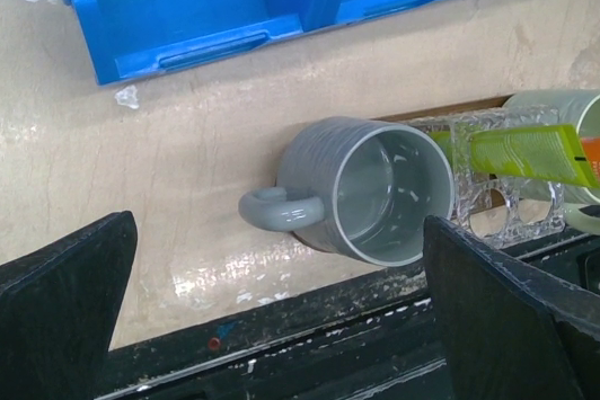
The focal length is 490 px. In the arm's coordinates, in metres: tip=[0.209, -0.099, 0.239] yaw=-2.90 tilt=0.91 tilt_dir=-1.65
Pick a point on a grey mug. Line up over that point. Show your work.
Grey mug: at (363, 180)
Where the gripper would land: (173, 179)
Error right in the image ≈ 0.142 m
Error up in the image ≈ -0.002 m
Image right, in the arm's axes = (cos(yaw), sin(yaw)) = (cos(-2.90), sin(-2.90)) = (-0.971, -0.239)
Image up, in the arm's axes = (-sin(yaw), cos(yaw)) = (0.239, -0.971)
Move = error right * image right + error up * image up = 0.142 * (-0.971, -0.239) + (-0.002) * (0.239, -0.971) = (-0.138, -0.032) m
New position = tip + move = (0.209, -0.099) + (-0.138, -0.032) = (0.071, -0.131) m
Length of the move = sqrt((-0.138)^2 + (-0.032)^2) = 0.142 m
Lined up to begin with (within 0.02 m)? 0.142 >= 0.02, so no
